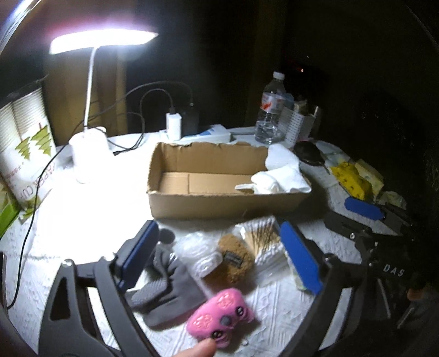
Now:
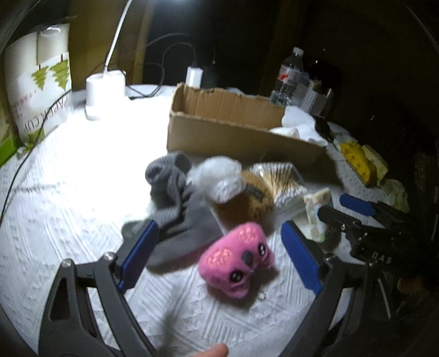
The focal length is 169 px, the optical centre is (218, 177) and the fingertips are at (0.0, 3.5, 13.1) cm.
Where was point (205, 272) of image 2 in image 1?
[192, 332]
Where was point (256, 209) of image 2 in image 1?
[234, 276]
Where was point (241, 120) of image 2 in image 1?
[223, 168]
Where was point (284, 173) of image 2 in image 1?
[265, 231]
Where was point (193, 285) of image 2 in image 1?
[186, 337]
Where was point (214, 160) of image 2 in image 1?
[192, 240]
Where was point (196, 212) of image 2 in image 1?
[181, 284]
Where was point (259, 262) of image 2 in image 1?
[238, 320]
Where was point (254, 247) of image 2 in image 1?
[232, 311]
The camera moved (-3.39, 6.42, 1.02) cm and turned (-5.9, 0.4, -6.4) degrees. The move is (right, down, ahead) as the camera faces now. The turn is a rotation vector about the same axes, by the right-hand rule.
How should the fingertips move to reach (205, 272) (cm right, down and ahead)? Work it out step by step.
Match in image 1: (192, 332)
Lens distortion: too large to triangulate
Depth: about 11.9 cm
Right of the camera: about -1.0 cm
Down from the camera: about 7.6 cm
From the fingertips = (right, down, depth) - fingertips = (-1.0, 7.6, 11.9) - (0.0, 3.5, 13.1) = (-1.0, 4.1, -1.2) cm
Would closing now pinch that exact spot? no
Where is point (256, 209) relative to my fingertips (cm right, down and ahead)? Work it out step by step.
Match in image 1: (234, 276)
Lens distortion: too large to triangulate
Depth: about 17.3 cm
Right of the camera: about 4.0 cm
Down from the camera: about 3.4 cm
From the fingertips = (right, down, depth) - fingertips = (4.0, 3.4, 17.3) - (0.0, 3.5, 13.1) = (4.0, -0.1, 4.2) cm
Would closing now pinch that exact spot? no
